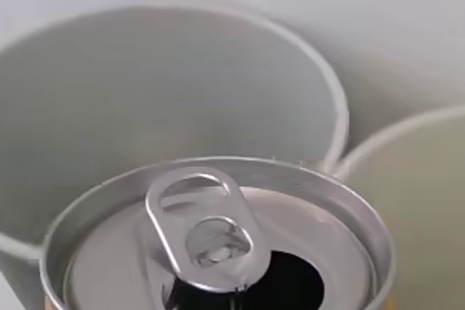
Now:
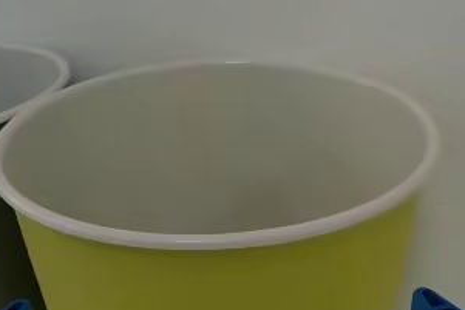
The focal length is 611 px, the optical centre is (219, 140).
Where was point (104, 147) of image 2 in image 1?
[386, 213]
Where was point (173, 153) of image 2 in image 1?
[454, 208]
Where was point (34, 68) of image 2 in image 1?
[287, 65]
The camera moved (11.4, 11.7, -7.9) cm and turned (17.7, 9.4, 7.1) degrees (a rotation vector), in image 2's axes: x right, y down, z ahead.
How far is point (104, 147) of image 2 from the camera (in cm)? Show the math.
Match in image 1: (386, 213)
Lens distortion: small
Corrected for the turn = (386, 213) rotated by (-17.7, -9.4, -7.1) degrees = (311, 395)
Parallax in y = 395 - 147 = 248 px
Pixels from centre = 395 - 140 = 255 px
Depth = (focal length × move down - pixels from centre × move ahead) / parallax = (611 × 11.7 - 255 × (-7.9)) / 248 = (7148.7 - (-2014.5)) / 248 = 9163.2 / 248 = 36.9 cm
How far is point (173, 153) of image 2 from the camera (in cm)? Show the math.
Match in image 1: (454, 208)
Lens distortion: small
Corrected for the turn = (454, 208) rotated by (-17.7, -9.4, -7.1) degrees = (376, 378)
Parallax in y = 378 - 153 = 225 px
Pixels from centre = 378 - 140 = 238 px
Depth = (focal length × move down - pixels from centre × move ahead) / parallax = (611 × 11.7 - 238 × (-7.9)) / 225 = (7148.7 - (-1880.2)) / 225 = 9028.9 / 225 = 40.1 cm
